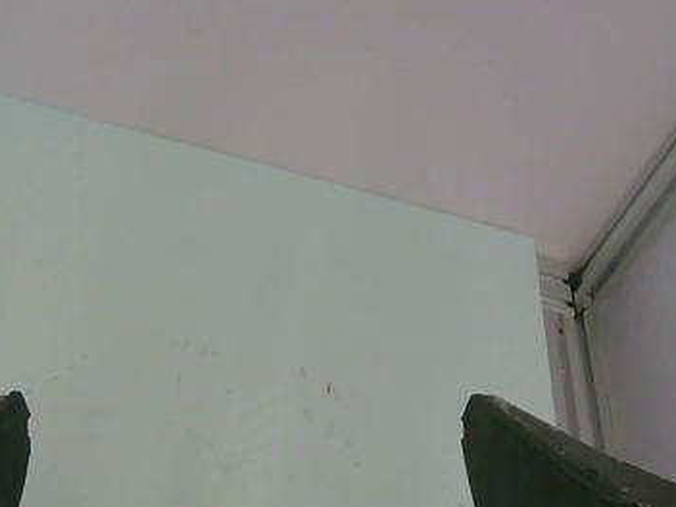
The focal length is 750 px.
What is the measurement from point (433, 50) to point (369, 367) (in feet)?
0.819

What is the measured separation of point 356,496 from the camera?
1.537ft

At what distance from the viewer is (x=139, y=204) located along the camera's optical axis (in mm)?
604

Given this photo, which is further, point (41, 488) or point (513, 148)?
point (513, 148)

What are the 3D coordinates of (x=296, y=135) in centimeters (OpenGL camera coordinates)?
(-3.7, 10.1, -66.2)

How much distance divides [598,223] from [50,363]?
48.3 cm

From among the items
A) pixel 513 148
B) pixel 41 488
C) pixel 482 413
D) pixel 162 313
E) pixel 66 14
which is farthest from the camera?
pixel 513 148

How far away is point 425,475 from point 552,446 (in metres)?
0.400

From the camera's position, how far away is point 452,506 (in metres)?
0.483

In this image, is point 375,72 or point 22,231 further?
point 375,72

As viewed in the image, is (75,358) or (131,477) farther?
(75,358)

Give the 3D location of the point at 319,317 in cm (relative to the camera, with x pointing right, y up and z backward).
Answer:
(-1.4, -4.9, -56.9)

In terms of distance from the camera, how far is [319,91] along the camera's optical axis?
0.634 m

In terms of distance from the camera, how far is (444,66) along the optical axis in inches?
24.16

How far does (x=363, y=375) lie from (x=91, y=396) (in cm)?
19.3

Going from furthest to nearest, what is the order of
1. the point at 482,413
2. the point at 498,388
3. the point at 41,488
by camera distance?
the point at 498,388 > the point at 41,488 > the point at 482,413

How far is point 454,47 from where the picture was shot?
1.978ft

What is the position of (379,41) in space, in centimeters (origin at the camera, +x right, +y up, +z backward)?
(3.0, 16.3, -60.4)

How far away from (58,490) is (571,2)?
0.485 meters

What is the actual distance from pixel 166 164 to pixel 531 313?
0.332 m

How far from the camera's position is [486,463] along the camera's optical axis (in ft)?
0.443

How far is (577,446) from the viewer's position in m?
0.115

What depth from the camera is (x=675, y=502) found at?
0.304ft
